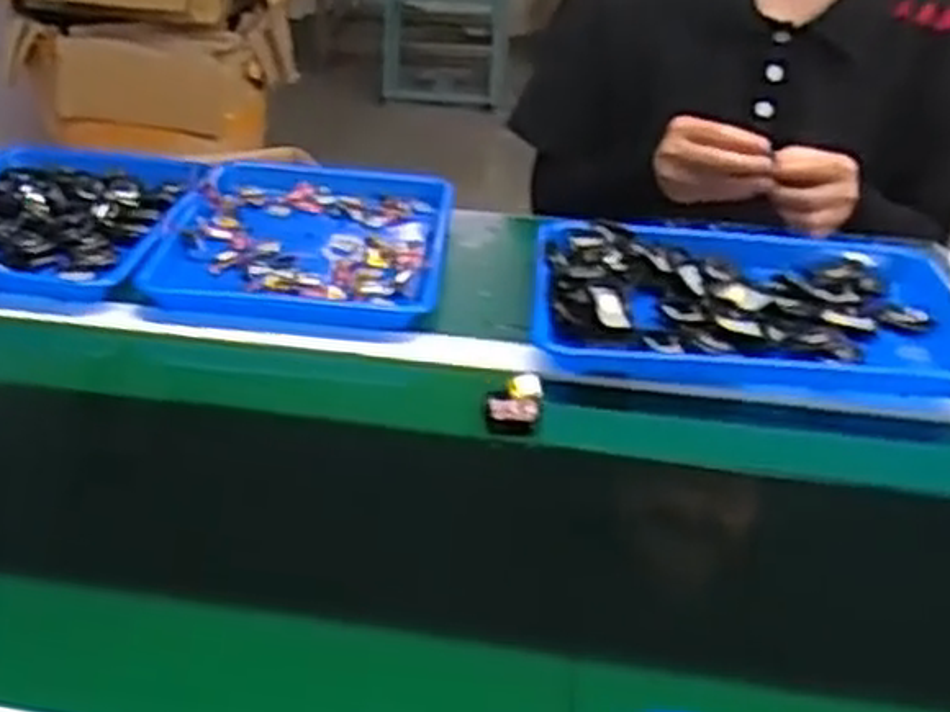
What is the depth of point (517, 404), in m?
0.799
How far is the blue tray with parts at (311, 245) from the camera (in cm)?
105.2
